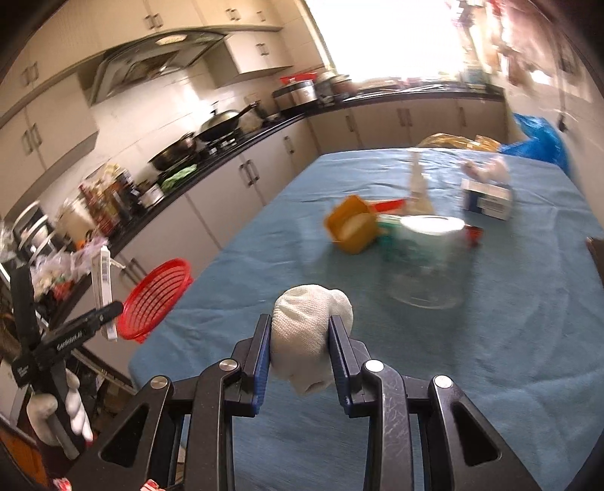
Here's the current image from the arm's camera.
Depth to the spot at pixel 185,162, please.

1104 millimeters.

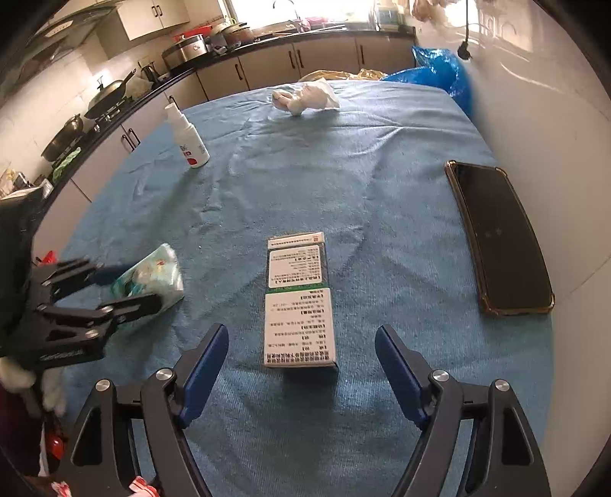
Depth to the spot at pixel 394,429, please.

102 millimeters.

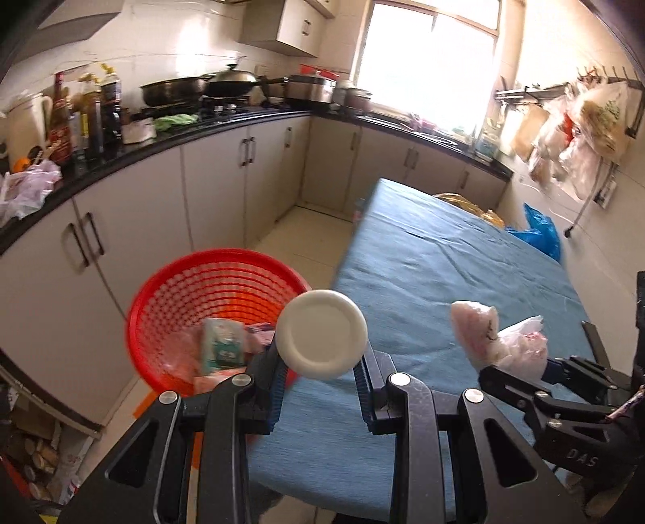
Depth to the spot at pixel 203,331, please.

282 millimeters.

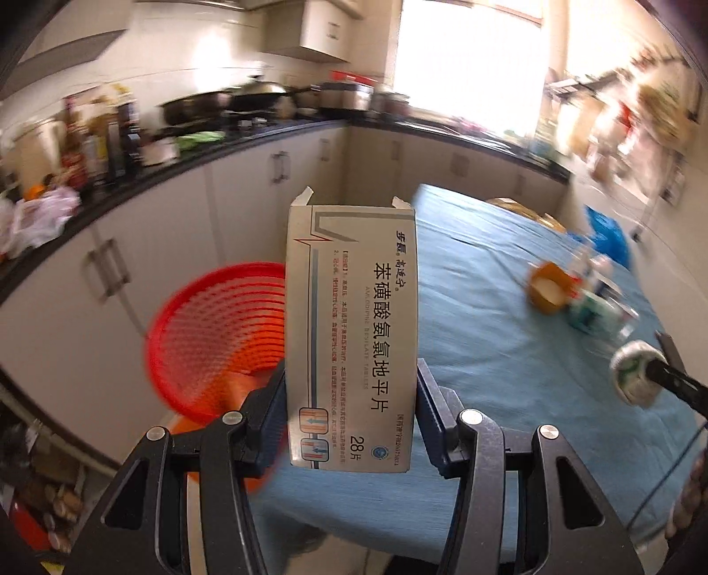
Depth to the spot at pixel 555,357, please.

249 millimeters.

